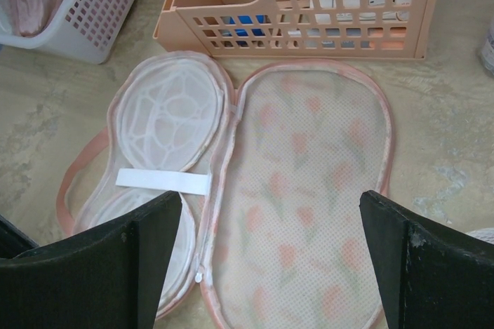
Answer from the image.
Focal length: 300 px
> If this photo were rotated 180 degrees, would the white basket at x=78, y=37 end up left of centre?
no
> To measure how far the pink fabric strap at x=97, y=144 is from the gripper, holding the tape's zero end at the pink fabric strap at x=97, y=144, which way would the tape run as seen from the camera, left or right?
right
